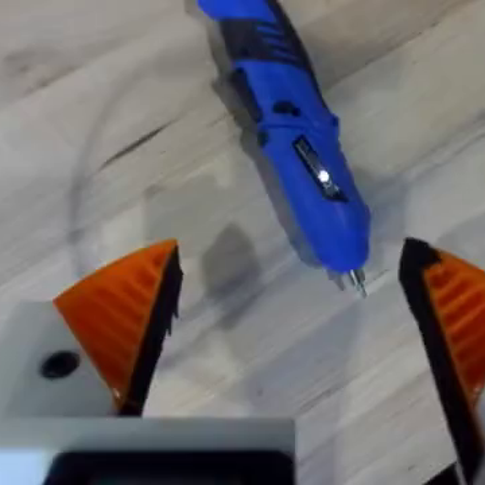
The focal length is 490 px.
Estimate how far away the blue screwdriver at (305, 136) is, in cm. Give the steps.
Real size ≈ 5.0 cm
Edges: (267, 155), (337, 121)
Size in the image = √((337 − 267)² + (155 − 121)²) = 78 px
Distance from the camera = focal length × real size / size in the image = 490 × 5.0 / 78 = 31.4 cm
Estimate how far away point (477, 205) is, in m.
0.385
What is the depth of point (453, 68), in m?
0.368
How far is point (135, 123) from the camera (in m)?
0.322
